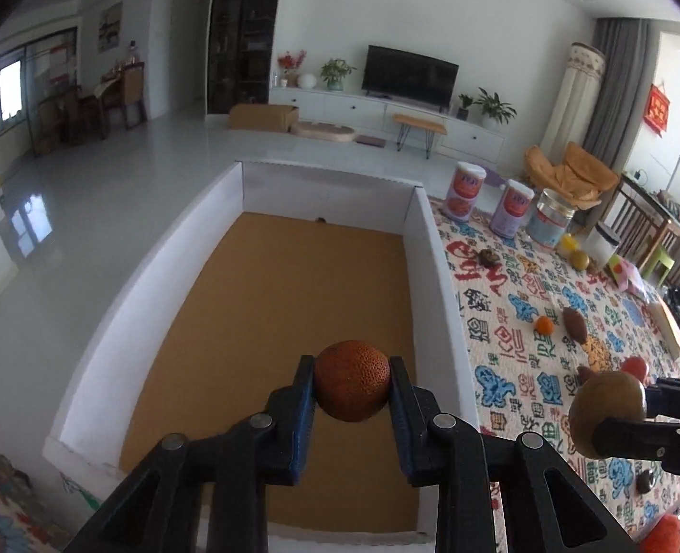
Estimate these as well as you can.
How far does the camera sit from the spot at column 161, row 71? Tell me briefly.
About 2.75 m from the camera.
How much further away from here is the spot at column 345, row 78 than the spot at column 576, row 146? Tell me briefly.
Just about 0.66 m.
Range to the spot at column 584, row 191? Tell me briefly.
Roughly 1.59 m from the viewpoint.
Who is nearer to the camera, the spot at column 592, row 357 or the spot at column 595, row 283? Tell me briefly.
The nearer one is the spot at column 592, row 357.
what depth is the spot at column 530, row 179 at
Tell me briefly.
Looks like 1.78 m.
